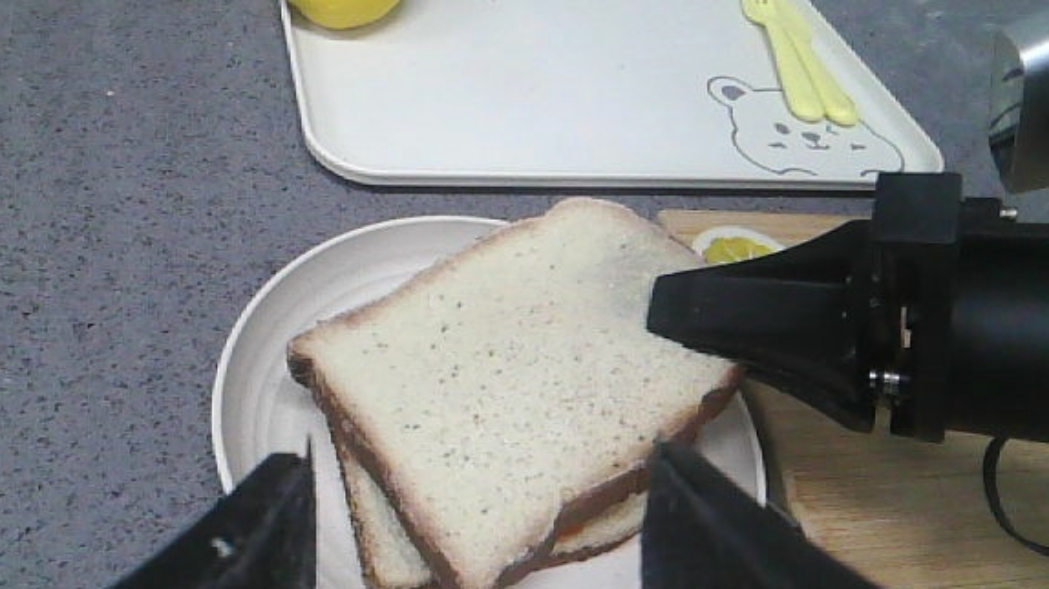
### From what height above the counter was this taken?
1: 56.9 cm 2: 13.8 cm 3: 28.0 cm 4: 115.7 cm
3

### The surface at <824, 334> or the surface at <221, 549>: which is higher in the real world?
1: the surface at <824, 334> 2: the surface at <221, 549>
2

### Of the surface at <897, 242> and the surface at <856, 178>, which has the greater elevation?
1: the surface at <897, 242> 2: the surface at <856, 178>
1

